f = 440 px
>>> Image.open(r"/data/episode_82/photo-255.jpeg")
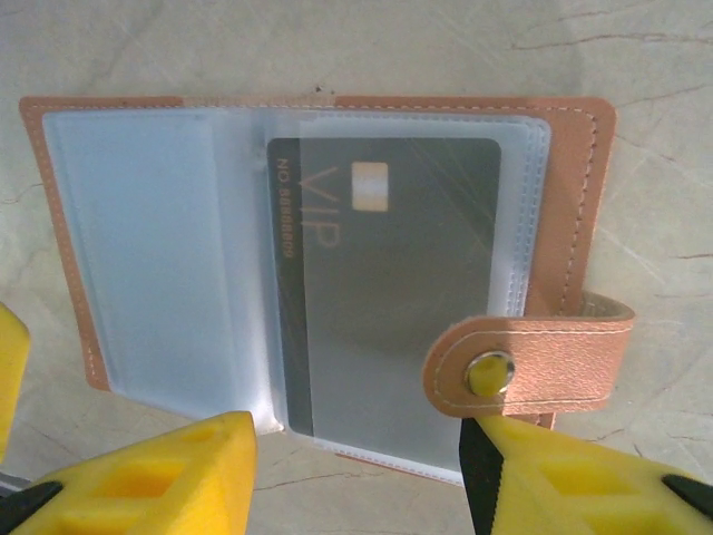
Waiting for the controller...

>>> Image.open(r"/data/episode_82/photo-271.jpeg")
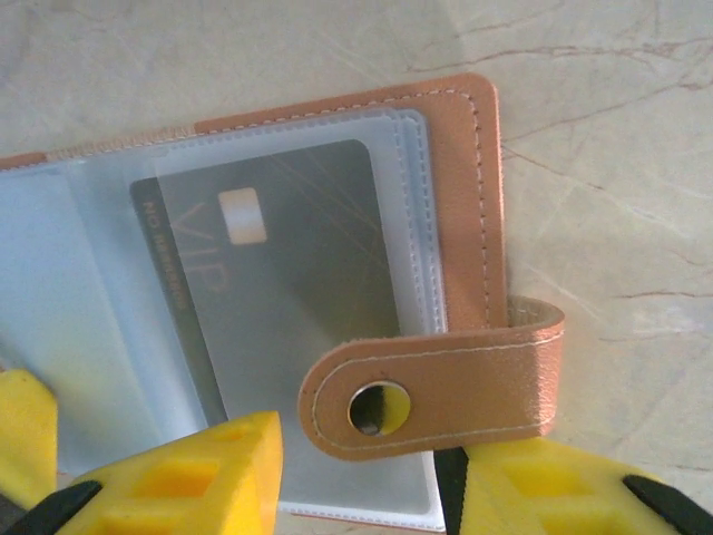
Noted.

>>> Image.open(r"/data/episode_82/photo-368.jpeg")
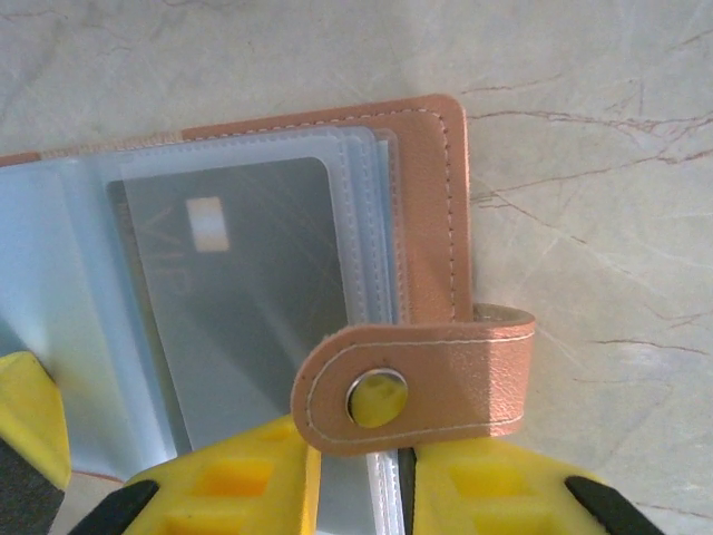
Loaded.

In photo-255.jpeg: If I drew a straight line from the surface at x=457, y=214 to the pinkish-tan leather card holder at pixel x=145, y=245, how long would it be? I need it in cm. 8.7
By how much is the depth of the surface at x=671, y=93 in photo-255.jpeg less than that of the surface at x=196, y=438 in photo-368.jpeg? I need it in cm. 4.3
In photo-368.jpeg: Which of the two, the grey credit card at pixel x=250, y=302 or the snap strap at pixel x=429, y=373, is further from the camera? grey credit card
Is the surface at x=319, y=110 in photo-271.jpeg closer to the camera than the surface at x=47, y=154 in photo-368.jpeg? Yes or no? yes
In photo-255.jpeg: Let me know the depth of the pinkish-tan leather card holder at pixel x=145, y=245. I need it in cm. 12.4
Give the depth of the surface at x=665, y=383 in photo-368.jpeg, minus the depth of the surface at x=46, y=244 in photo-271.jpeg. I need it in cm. -2.4
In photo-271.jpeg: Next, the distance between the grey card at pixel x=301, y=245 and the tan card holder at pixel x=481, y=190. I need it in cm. 3.6
